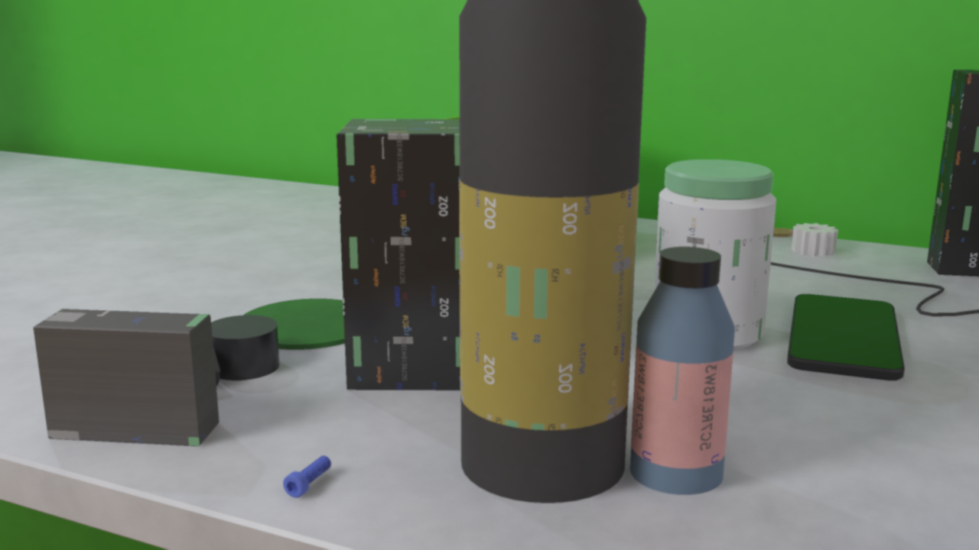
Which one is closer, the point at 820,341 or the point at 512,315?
the point at 512,315

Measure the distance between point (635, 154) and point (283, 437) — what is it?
25.6 cm

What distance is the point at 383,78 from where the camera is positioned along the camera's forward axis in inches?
47.03

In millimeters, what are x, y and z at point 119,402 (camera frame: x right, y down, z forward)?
(-203, 70, 548)

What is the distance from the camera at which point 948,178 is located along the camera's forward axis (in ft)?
2.812

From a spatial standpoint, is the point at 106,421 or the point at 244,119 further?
the point at 244,119

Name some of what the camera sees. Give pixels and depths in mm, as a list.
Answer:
- bottle [682,376]: 485 mm
- box [400,253]: 601 mm

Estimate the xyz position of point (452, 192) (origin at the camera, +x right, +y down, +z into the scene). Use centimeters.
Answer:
(-2.2, -4.9, 59.0)

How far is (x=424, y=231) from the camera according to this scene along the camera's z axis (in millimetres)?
597

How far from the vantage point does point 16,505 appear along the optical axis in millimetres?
1714

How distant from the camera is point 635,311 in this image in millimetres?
777

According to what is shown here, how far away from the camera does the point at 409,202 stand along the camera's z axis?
592 mm

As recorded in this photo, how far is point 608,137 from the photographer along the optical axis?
1.473ft

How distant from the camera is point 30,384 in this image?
634mm

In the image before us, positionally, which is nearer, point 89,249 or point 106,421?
point 106,421

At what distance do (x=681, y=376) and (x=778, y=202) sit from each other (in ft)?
1.979

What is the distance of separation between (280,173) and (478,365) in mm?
866

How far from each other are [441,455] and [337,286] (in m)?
0.321
